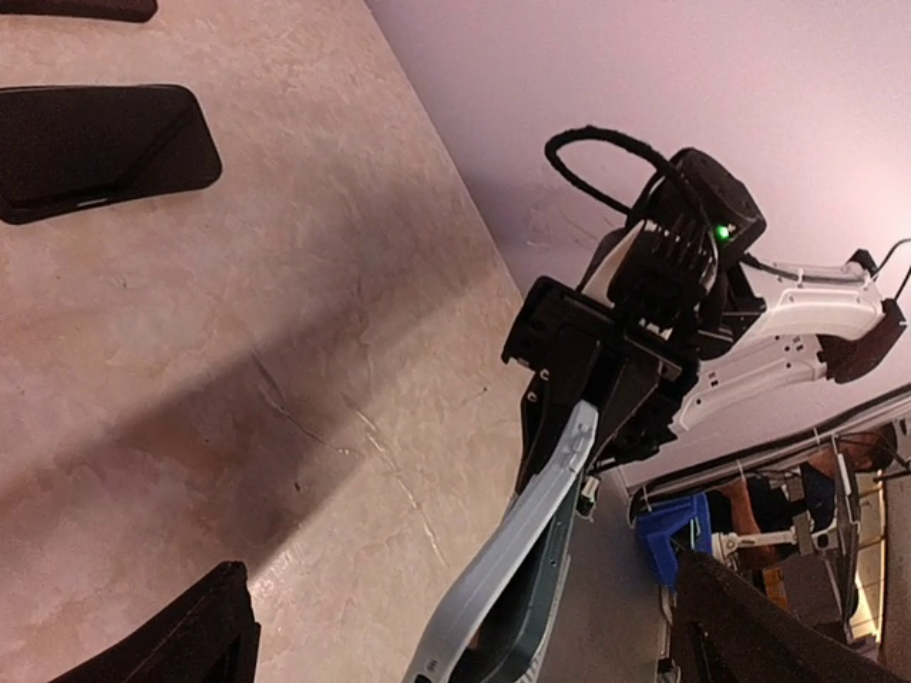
What lateral offset separates the dark phone @ (83, 148) from the gripper's fingertips in centimeters?
=> 19.1 cm left.
up or down in the picture so the gripper points at the dark phone @ (83, 148)
=> Up.
Estimate how much forward motion is left before the fingertips draw level with the dark phone @ (83, 148). I need it in centimeters.
=> 15.6 cm.
